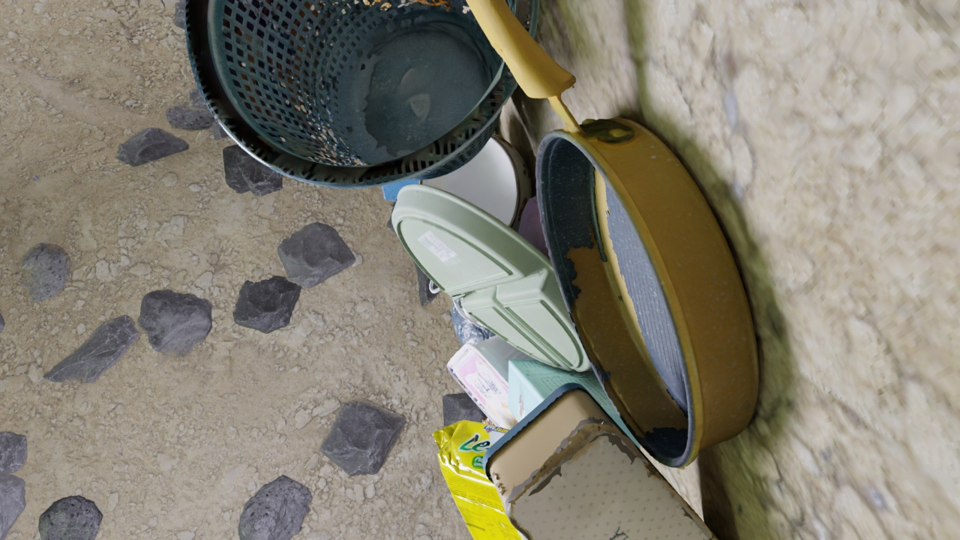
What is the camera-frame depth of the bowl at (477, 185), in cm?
64.7
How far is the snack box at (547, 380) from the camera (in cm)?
60.8
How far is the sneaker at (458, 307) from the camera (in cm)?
80.1
